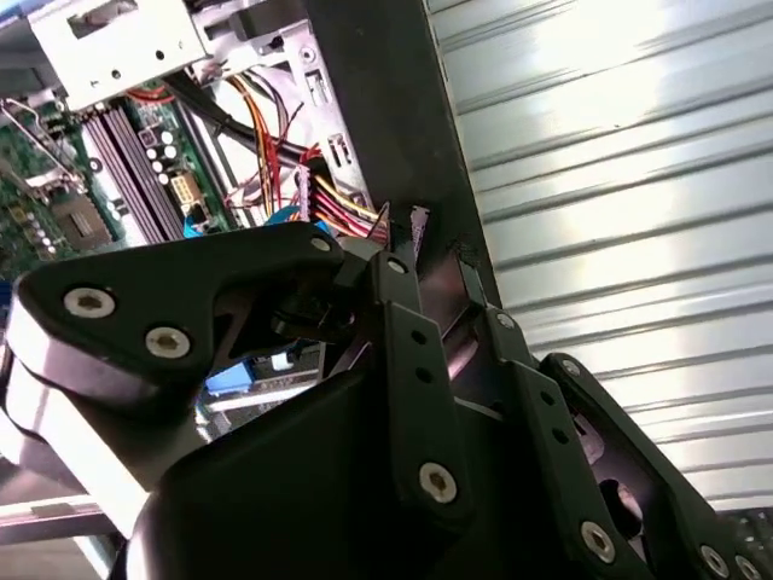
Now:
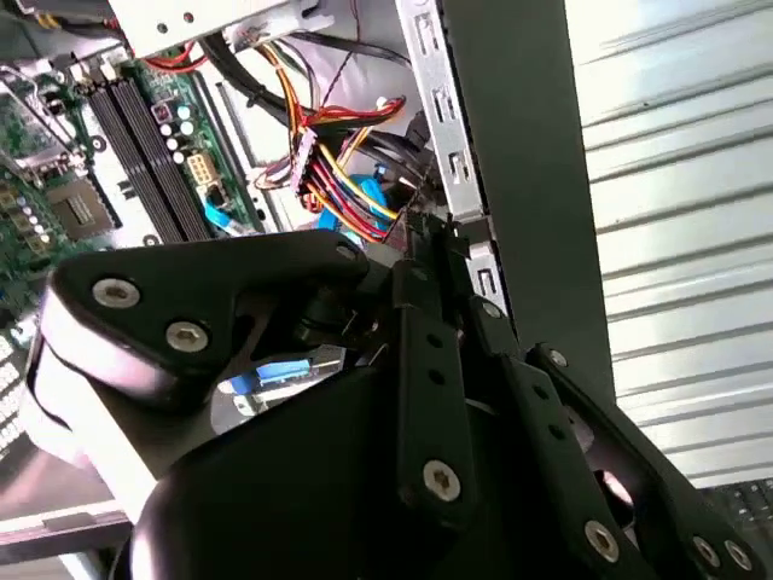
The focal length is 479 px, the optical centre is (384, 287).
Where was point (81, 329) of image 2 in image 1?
moved
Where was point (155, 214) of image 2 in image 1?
[146, 229]
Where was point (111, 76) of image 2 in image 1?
[100, 106]
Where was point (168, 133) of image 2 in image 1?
[153, 156]
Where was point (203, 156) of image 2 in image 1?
[186, 177]
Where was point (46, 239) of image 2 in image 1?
[53, 250]
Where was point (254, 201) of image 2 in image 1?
[236, 218]
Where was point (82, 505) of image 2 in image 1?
[64, 496]
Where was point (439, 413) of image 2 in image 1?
on the gripper
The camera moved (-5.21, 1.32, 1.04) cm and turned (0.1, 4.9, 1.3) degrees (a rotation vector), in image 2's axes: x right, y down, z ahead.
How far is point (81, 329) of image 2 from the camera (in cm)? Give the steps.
Match in image 1: it moved, so can't triangulate
Depth by eye ≈ 6.6 cm
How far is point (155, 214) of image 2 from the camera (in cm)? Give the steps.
Match in image 1: (146, 229)
Lens distortion: small
Without the rotation = (146, 229) rotated by (-0.1, -4.9, -1.3) degrees = (91, 233)
Disparity in x = 91 - 155 = -64 px
Pixels from centre = 91 - 384 = -293 px
Depth = (focal length * move right - pixels from centre * move ahead) / disparity = (479 * (-5.21) - (-293) * 1.04) / (-64) = (-2495.59 - (-304.72)) / (-64) = -2190.87 / (-64) = 34.2 cm
